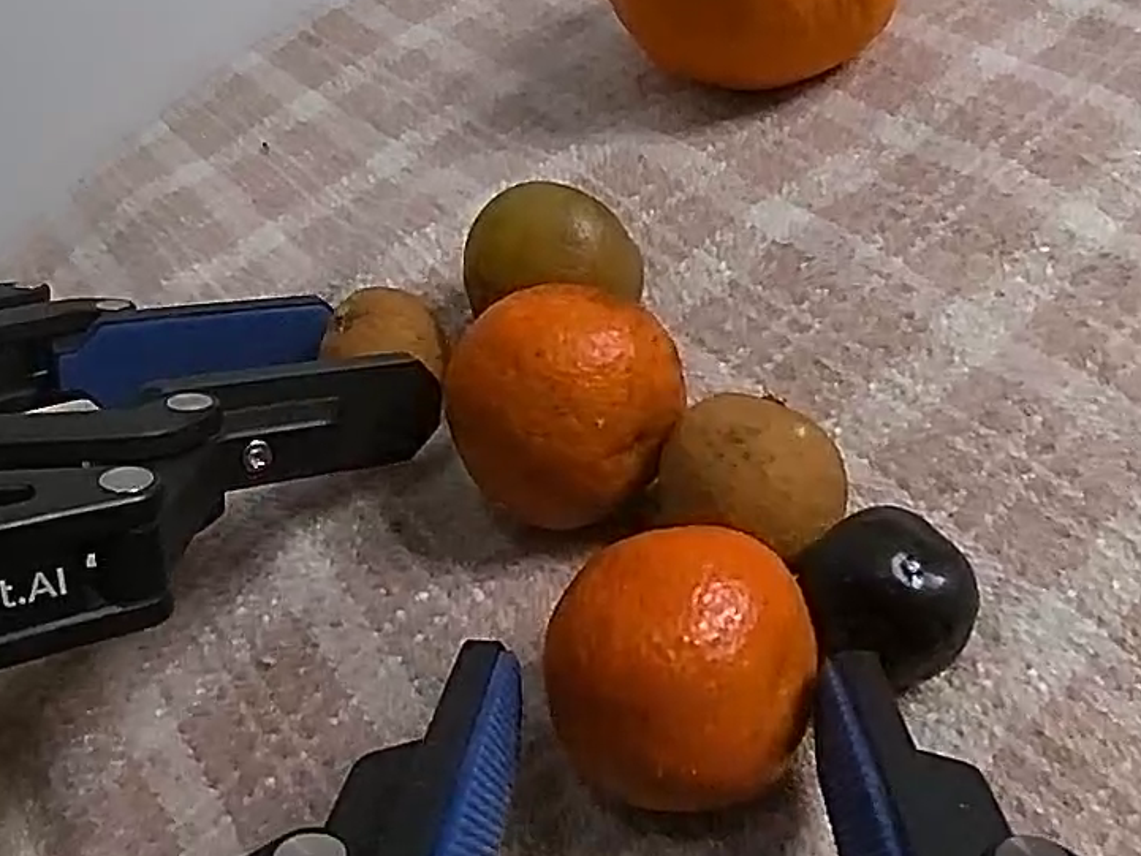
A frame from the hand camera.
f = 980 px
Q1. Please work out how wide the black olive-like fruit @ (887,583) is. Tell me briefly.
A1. Maybe 0.025 m.

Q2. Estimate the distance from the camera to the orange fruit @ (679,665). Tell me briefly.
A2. Around 0.110 m.

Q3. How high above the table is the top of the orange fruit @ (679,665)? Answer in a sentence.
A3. Its top is 0.030 m up.

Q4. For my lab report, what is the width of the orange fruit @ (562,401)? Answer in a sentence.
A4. That'd be about 0.035 m.

